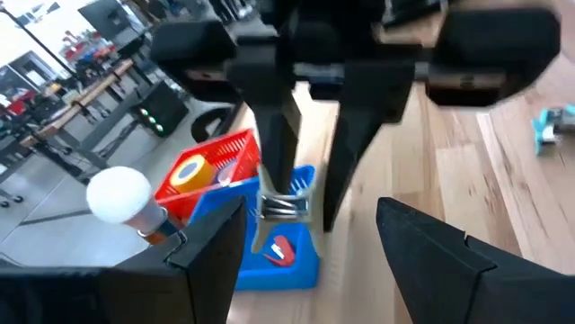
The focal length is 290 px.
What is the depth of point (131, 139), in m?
4.120
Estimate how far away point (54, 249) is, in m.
2.926
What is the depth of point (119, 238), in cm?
241.9
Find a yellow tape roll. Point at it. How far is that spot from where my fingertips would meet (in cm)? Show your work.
Where the fingertips would meet: pixel (316, 215), depth ≈ 11.0 cm
Yellow tape roll: pixel (192, 175), depth ≈ 42.1 cm
Ahead = object depth − fingertip depth = 42.1 − 11.0 = 31.1 cm
Right of the fingertips ≈ -15.0 cm
Down from the fingertips ≈ -0.3 cm
Total distance = √(ahead² + right² + down²) = √(31.1² + (-15.0)² + (-0.3)²) = 34.5 cm
